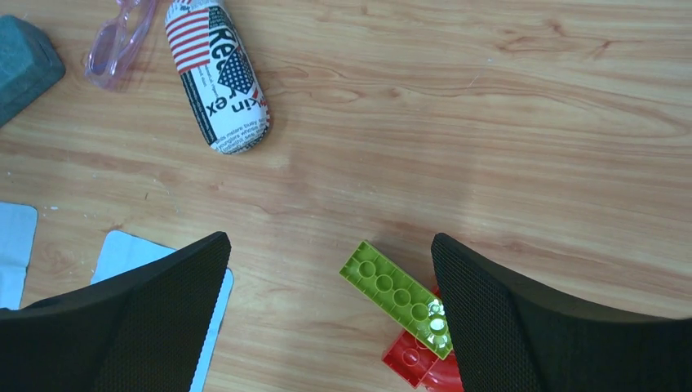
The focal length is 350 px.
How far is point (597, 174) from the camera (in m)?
0.269
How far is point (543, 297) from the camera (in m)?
0.079
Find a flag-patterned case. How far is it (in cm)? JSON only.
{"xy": [216, 75], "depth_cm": 29.0}
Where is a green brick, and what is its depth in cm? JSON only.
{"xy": [397, 297], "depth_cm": 25.6}
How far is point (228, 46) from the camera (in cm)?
29.3
